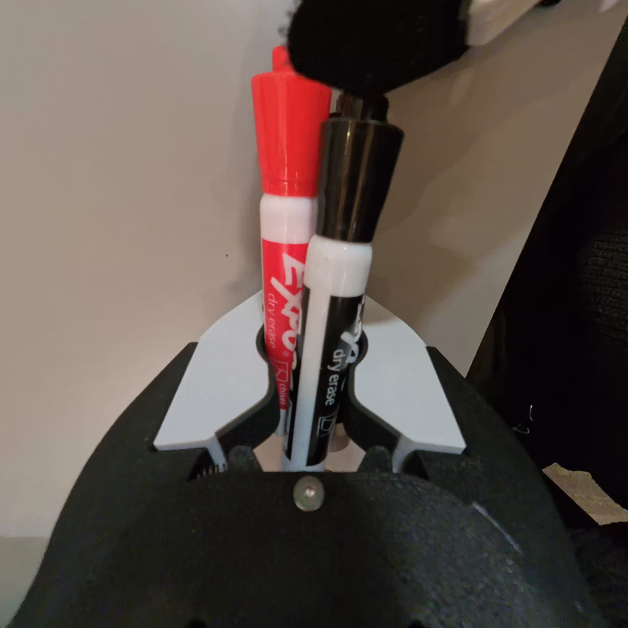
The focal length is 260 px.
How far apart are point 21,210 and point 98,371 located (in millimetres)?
82

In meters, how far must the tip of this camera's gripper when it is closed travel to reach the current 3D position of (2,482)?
0.207

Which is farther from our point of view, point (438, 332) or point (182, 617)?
point (438, 332)

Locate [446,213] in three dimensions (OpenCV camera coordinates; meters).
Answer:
(0.074, -0.056, 0.147)

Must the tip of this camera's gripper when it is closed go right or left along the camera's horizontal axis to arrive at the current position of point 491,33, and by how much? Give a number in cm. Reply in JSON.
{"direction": "right", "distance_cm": 3.0}

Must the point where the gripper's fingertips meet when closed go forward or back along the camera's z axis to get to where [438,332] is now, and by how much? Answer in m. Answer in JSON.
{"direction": "forward", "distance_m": 0.024}

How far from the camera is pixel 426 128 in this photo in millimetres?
132

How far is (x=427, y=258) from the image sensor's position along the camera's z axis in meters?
0.153

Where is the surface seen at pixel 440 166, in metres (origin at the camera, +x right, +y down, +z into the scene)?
(0.067, -0.078, 0.139)

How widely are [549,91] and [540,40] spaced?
0.074 feet

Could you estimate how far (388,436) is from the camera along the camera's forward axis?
0.065 metres

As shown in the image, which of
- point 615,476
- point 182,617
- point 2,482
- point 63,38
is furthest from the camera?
point 615,476

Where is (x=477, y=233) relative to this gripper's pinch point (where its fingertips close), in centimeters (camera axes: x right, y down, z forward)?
(9.6, -3.8, 0.8)

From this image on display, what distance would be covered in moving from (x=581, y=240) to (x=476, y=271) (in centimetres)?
12.3

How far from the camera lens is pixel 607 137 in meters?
0.214

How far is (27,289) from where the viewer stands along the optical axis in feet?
0.411

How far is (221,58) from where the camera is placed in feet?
0.367

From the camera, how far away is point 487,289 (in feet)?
0.540

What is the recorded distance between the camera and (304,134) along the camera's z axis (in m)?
0.060

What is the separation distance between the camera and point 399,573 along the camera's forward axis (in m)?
0.041

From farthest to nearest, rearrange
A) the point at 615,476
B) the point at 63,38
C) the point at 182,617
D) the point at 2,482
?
the point at 615,476 → the point at 2,482 → the point at 63,38 → the point at 182,617

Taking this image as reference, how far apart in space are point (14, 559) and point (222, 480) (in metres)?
0.240

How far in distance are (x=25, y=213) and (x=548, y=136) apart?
0.261 metres

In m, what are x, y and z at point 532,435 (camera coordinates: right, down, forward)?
(0.229, 0.127, 0.276)

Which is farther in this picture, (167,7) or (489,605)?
(167,7)

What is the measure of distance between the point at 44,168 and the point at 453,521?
0.605 feet
